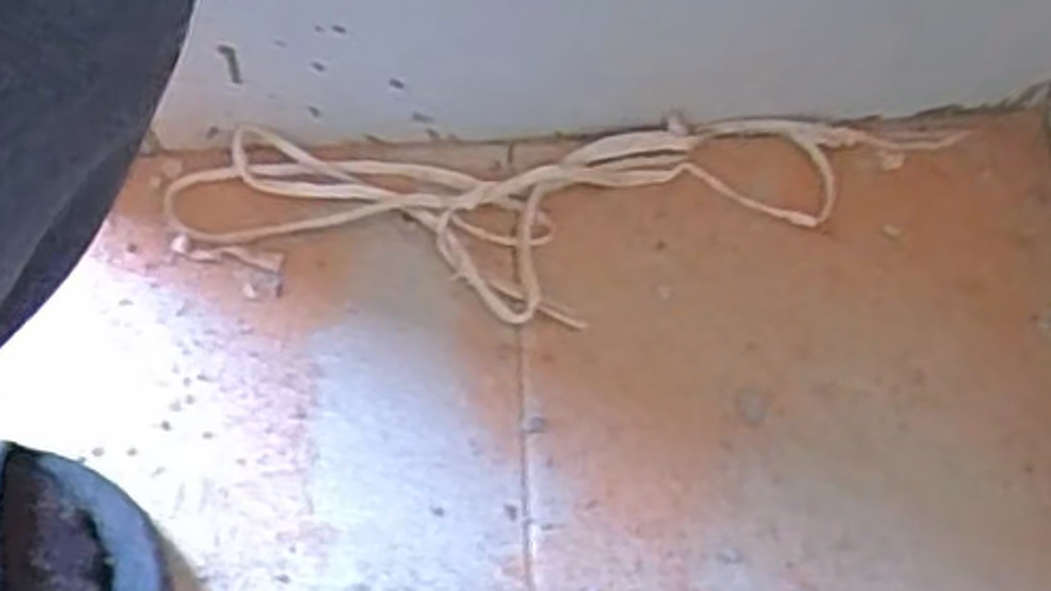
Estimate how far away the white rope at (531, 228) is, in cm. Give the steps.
Endpoints: (163, 208), (959, 133)
Real size ≈ 35.5 cm
Size in pixels = √((959 - 163)² + (208 - 133)²) = 800 px
Focal length ≈ 1230 px
Distance = focal length · real size / size in pixels = 1230 · 35.5 / 800 = 54.6 cm
